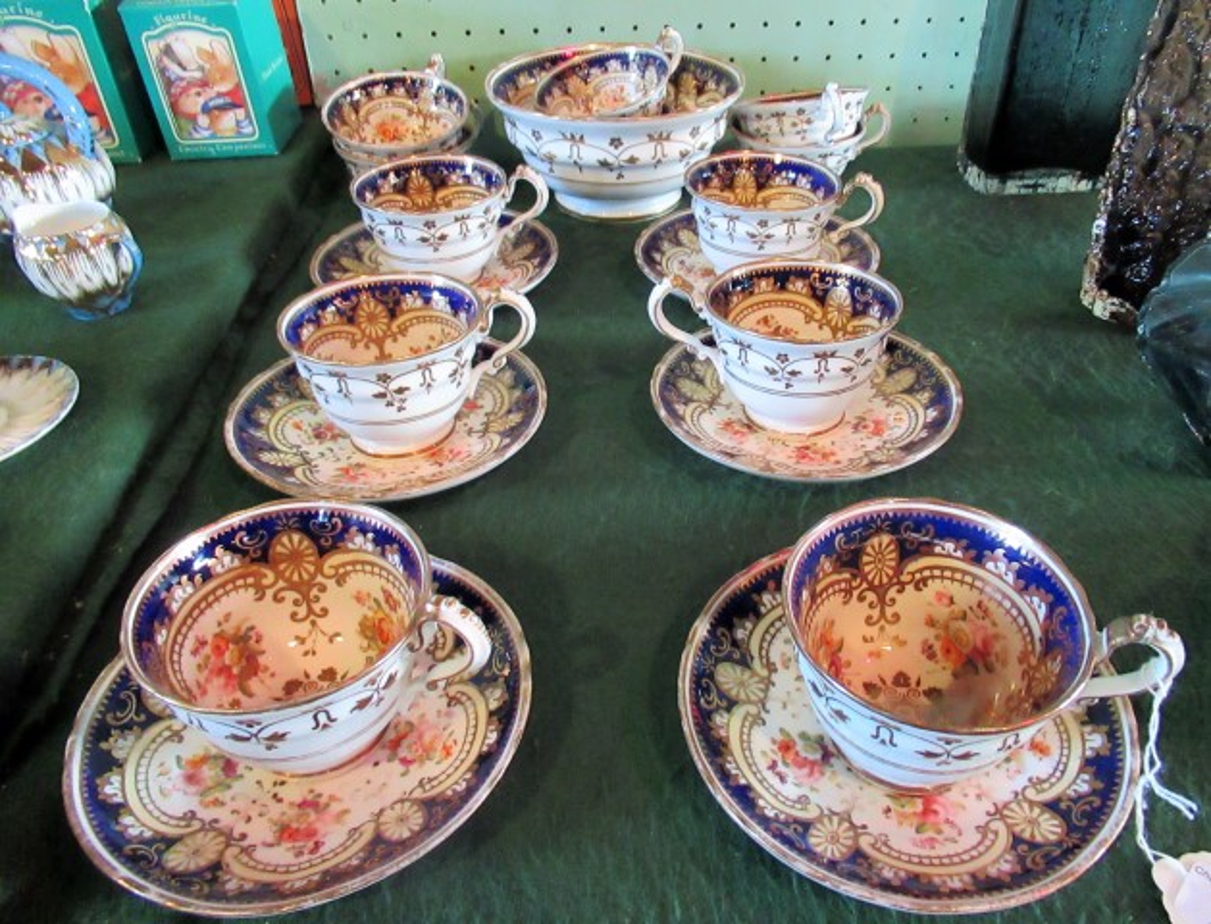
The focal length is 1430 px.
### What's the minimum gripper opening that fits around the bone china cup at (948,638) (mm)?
89 millimetres

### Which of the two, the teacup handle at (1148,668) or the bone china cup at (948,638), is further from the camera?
the bone china cup

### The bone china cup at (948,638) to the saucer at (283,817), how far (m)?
0.217 metres

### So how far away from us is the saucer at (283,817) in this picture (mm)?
423 millimetres

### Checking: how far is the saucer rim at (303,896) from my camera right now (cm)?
39.4 centimetres

